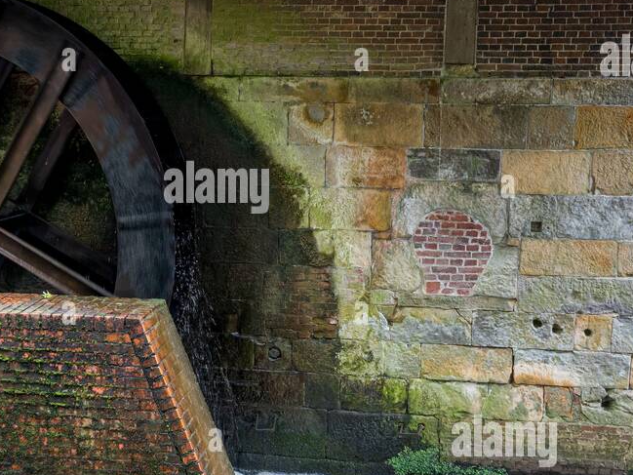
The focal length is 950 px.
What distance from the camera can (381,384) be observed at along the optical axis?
6129mm

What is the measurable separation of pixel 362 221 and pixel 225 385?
1.39m

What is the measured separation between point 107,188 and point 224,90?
1.05 m

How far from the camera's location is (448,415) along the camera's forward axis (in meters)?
6.12

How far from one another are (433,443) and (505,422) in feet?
1.53

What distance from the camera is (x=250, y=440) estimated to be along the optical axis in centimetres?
619

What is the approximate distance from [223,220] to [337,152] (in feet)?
2.79

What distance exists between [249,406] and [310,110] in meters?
1.95

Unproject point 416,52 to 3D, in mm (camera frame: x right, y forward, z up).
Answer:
(611, 5921, 1142)

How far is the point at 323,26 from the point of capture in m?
5.94

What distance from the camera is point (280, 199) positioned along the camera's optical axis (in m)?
6.06

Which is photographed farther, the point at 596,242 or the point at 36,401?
the point at 596,242

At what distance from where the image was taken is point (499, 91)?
232 inches

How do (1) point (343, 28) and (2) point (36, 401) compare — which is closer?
(2) point (36, 401)

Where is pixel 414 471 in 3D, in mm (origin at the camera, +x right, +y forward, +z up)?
(610, 6106, -1484)

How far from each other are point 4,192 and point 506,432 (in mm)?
3479

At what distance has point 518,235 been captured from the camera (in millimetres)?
5972

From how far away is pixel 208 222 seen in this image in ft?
19.9

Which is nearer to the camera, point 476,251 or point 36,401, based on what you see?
point 36,401

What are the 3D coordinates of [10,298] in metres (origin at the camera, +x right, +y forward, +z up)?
(-1.59, 4.79, -0.32)

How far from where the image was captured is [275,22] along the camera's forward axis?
5972mm
